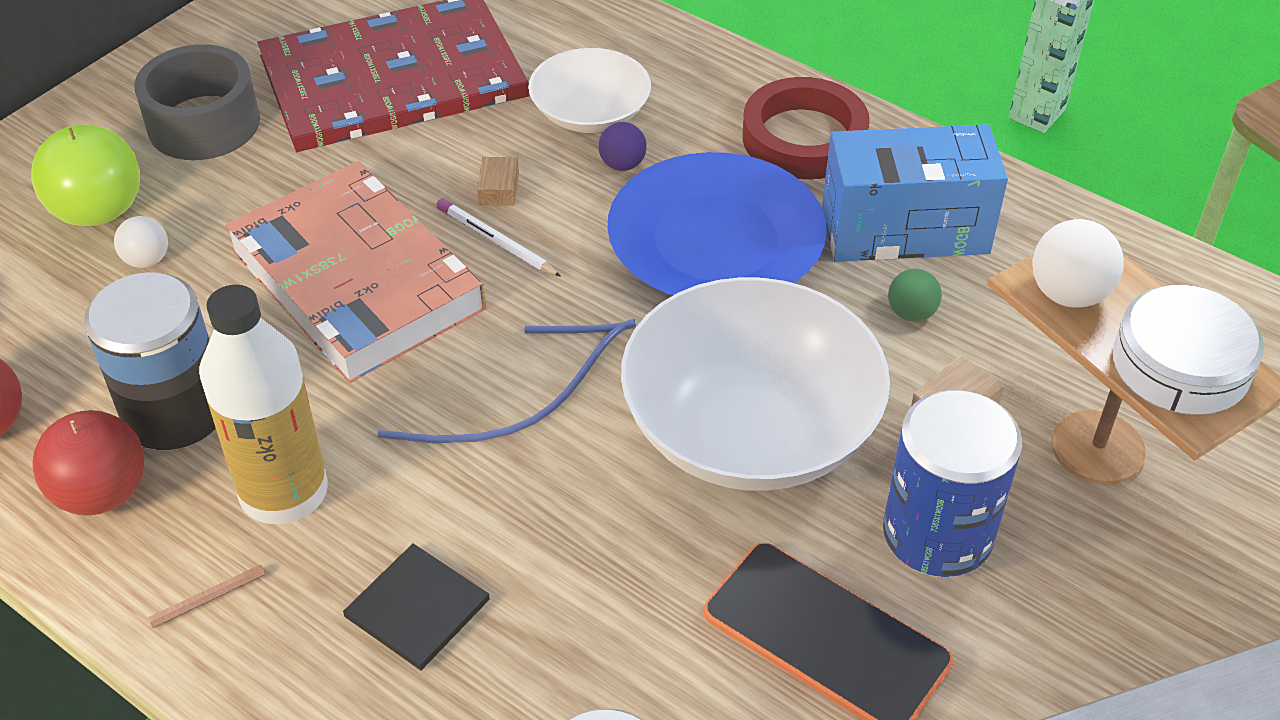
Okay, the pencil at x=495, y=237 versus the can at x=153, y=357: which one's closer to the camera?
=> the can
How far off is the surface at x=761, y=420 from whoever took this picture? In mm, please. No need to be exact.
=> 1114 mm
depth check: the phone at x=828, y=636 vs the surface at x=410, y=274, which is farther
=> the surface at x=410, y=274
In the actual world, the phone at x=828, y=636 is how far from the can at x=153, y=357? In mm, please. No need to be exact.
=> 473 mm
